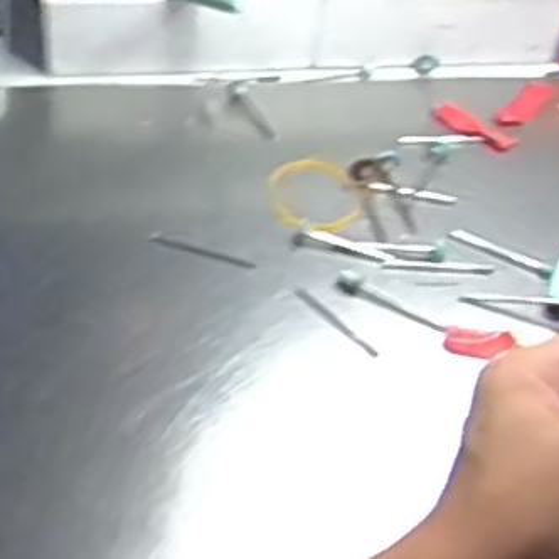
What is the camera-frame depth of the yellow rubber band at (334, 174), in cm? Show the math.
Edges: (269, 197), (361, 197)
Real span across the view ≈ 3.9 cm
Span in the image = 361 − 269 = 92 px
Focal length ≈ 1070 px
Depth = focal length × real span / span in the image = 1070 × 3.9 / 92 = 45.4 cm
